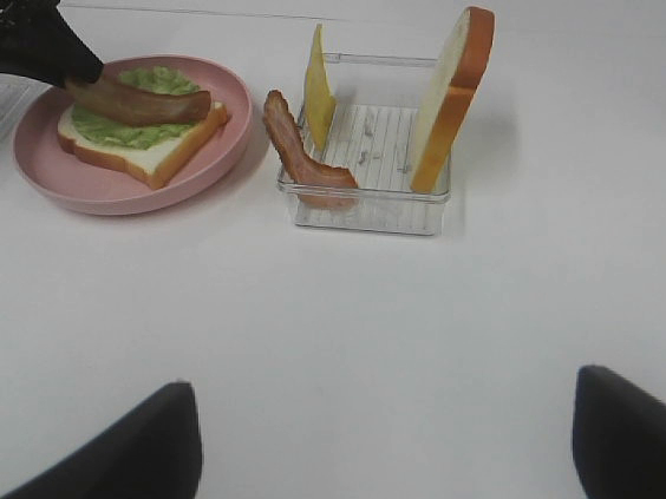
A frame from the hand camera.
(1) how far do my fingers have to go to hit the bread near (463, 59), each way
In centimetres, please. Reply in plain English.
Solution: Looks like 6.8 cm to the right, 5.6 cm up and 33.9 cm forward.
